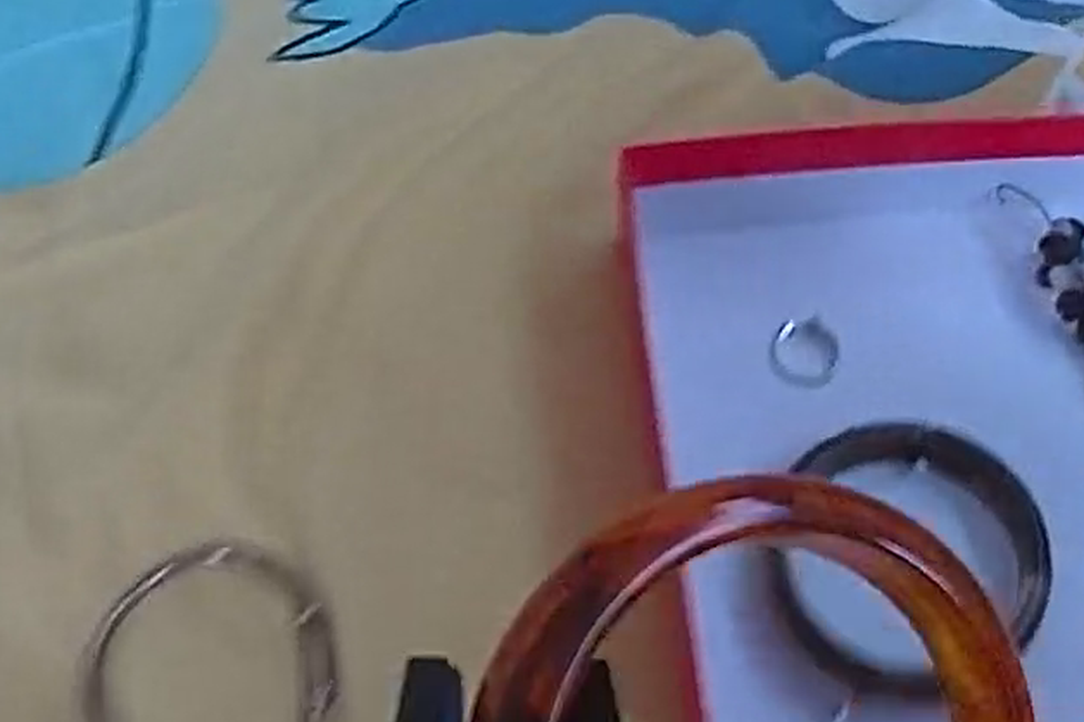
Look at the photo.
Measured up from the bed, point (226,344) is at 0.0 inches.
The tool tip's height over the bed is 4.4 inches.
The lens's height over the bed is 9.5 inches.
